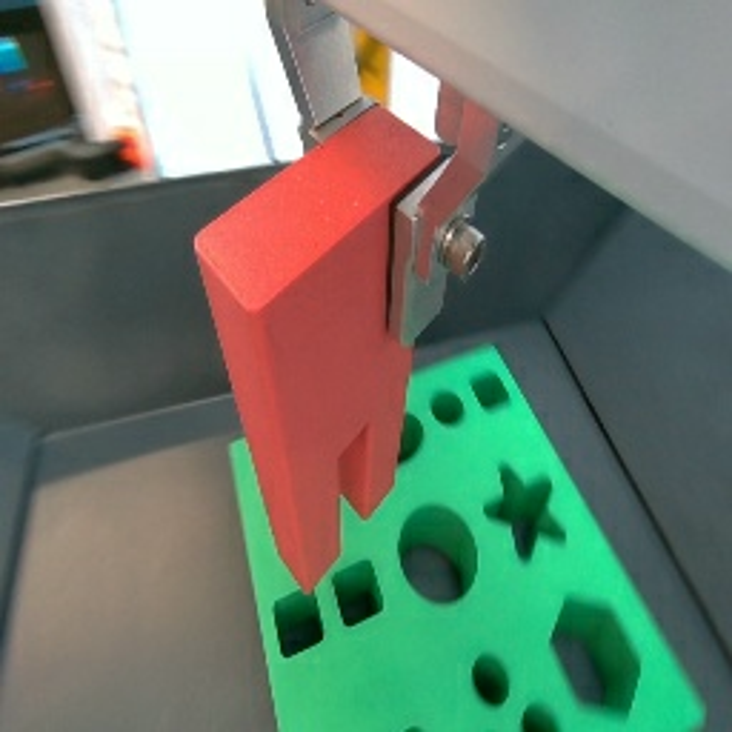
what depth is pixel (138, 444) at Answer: 38.7 cm
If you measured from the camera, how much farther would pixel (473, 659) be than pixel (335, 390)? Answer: 11.9 cm
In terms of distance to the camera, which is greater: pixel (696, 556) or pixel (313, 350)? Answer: pixel (696, 556)
